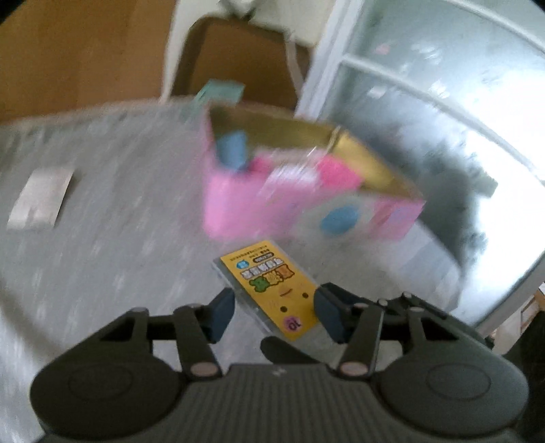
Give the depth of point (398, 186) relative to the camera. 0.376 m
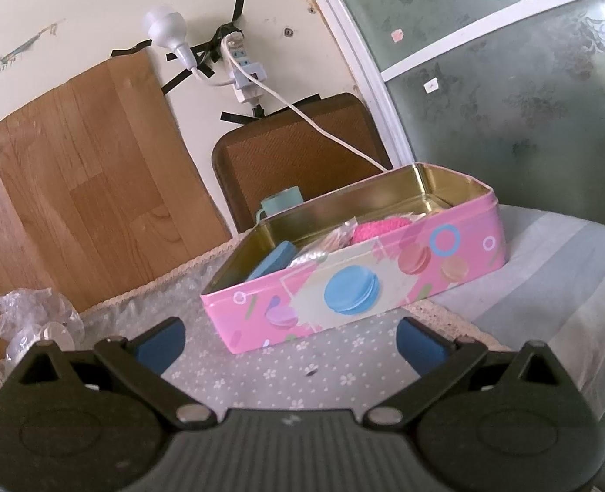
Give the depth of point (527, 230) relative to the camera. 0.289 m
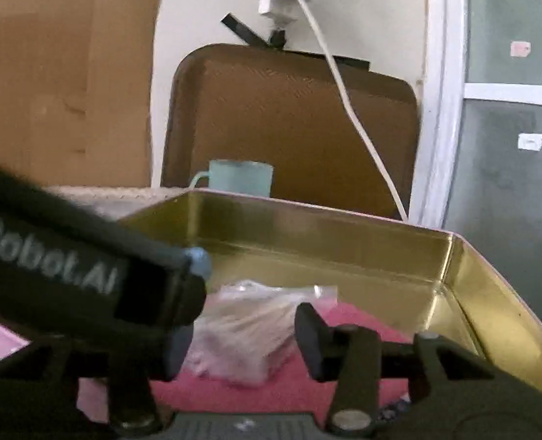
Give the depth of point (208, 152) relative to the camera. 0.461 m
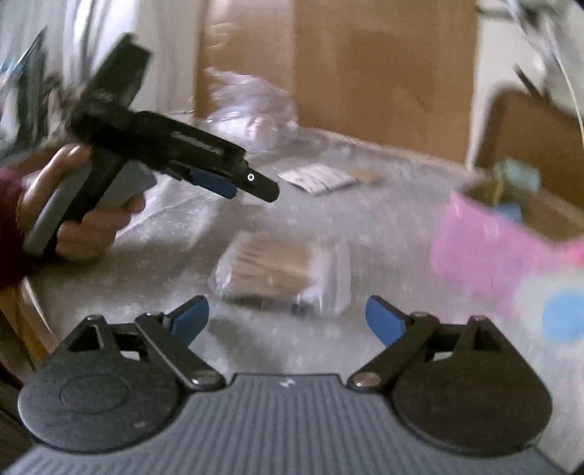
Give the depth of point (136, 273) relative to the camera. 0.190 m
